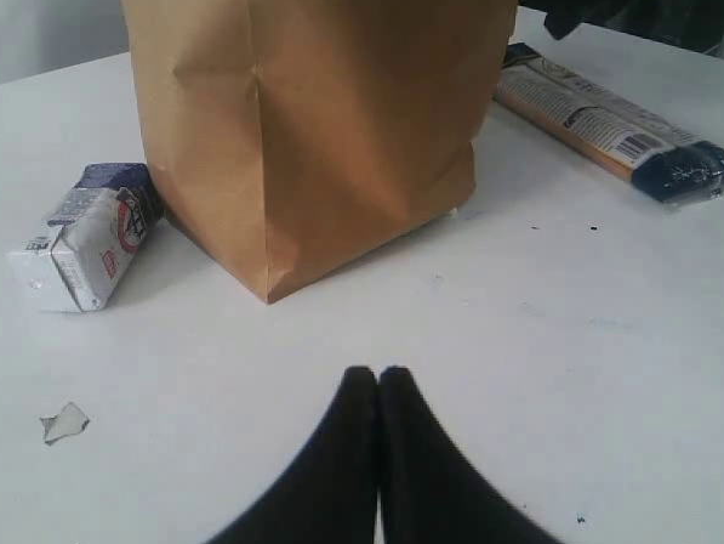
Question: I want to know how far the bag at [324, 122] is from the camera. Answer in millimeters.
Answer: 314 millimetres

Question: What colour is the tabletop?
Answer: The tabletop is white.

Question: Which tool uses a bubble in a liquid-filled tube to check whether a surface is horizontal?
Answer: A spirit level does this.

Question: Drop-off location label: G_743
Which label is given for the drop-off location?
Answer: The drop-off location label is G_743.

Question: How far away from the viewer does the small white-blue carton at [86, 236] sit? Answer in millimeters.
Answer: 347 millimetres

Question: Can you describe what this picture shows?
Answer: A brown paper bag stands on a white table between a small white and blue carton and a long printed packet, with a small torn scrap nearby and a dark gripper at the bottom edge.

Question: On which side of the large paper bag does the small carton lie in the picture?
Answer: On the left side

